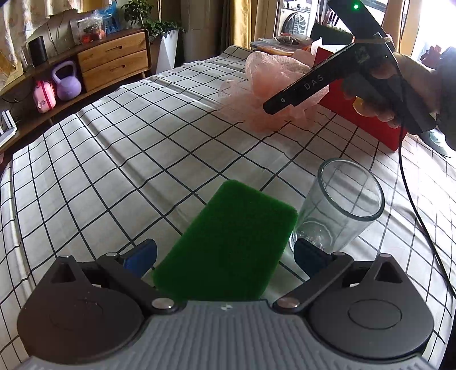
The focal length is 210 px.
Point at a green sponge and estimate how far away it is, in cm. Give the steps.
Location: (227, 256)
Edge pixels: (186, 230), (273, 272)
Apparent size = sqrt((273 - 186)^2 + (272 - 230)^2) = 97 px
Physical size: about 6.5 cm
Distance = focal length * physical size / apparent size = 210 * 6.5 / 97 = 14.1 cm
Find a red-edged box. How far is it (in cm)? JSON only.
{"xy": [335, 100], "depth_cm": 31.8}
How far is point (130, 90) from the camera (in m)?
0.343
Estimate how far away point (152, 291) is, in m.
0.064
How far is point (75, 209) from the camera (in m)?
0.181
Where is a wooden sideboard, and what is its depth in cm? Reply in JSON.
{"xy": [105, 62], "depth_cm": 101.2}
